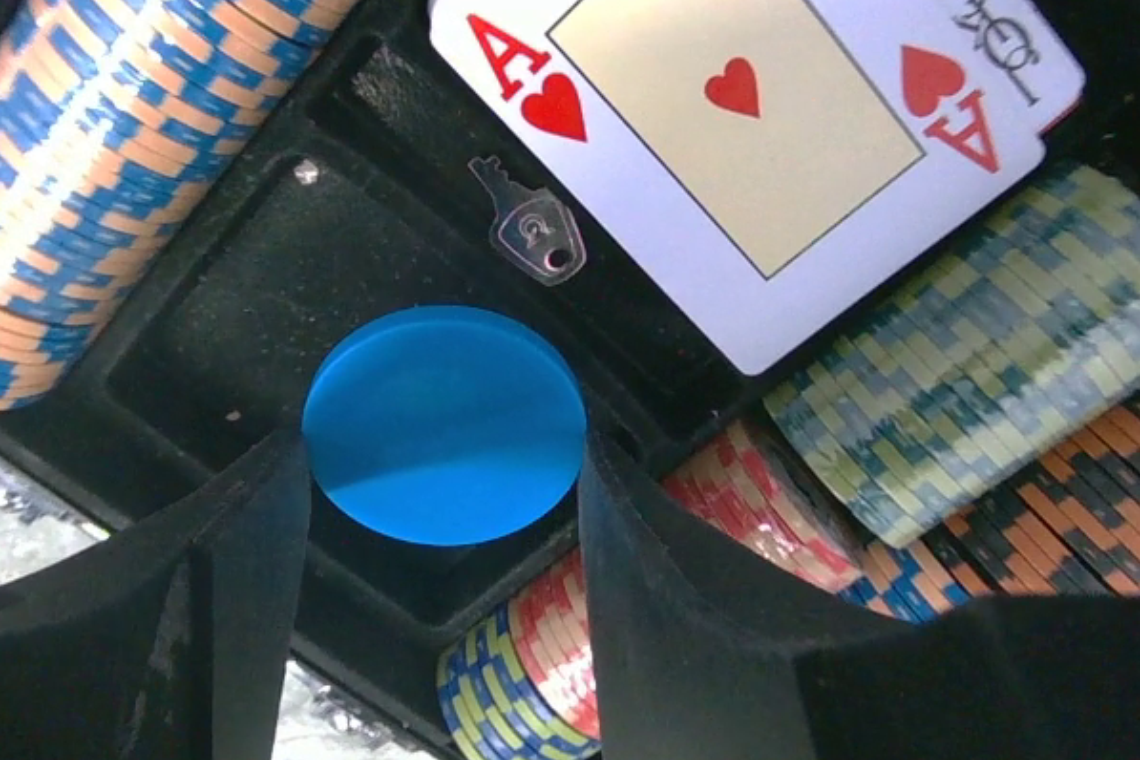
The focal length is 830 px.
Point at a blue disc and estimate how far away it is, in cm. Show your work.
Pixel: (445, 421)
Edges: (302, 426), (587, 426)
Apparent size = 587 − 302 = 285 px
Real size ≈ 5.0 cm
Distance = focal length × real size ÷ apparent size = 830 × 5.0 ÷ 285 = 14.6 cm
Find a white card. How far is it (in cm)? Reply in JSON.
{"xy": [699, 31], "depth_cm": 13.4}
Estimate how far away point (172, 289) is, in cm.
16.1
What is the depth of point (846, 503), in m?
0.15
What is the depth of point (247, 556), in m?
0.10
